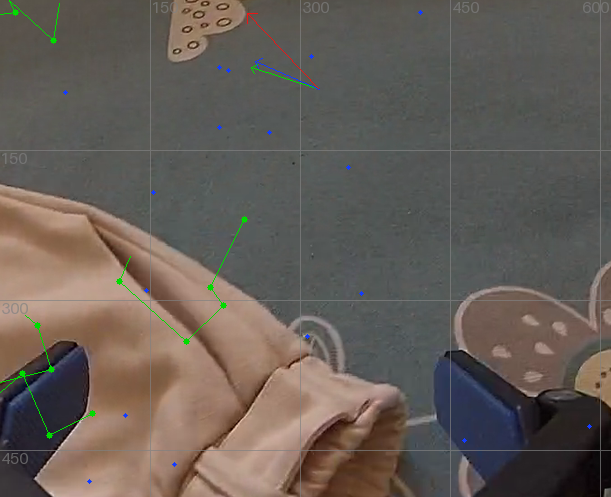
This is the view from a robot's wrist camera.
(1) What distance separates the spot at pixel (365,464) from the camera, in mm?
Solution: 239 millimetres
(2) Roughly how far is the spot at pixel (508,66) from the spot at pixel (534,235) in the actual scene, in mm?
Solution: 121 millimetres
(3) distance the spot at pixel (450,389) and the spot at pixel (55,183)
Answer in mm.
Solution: 282 millimetres
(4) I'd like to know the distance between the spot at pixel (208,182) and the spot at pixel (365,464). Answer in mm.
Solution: 171 millimetres
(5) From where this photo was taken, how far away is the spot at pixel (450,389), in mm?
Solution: 137 millimetres
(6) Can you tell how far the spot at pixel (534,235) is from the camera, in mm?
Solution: 312 millimetres
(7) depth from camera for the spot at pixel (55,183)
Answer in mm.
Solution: 354 millimetres
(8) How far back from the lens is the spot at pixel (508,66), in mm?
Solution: 378 millimetres
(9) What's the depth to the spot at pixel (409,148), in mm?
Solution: 348 millimetres
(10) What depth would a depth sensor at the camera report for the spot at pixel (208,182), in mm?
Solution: 346 millimetres
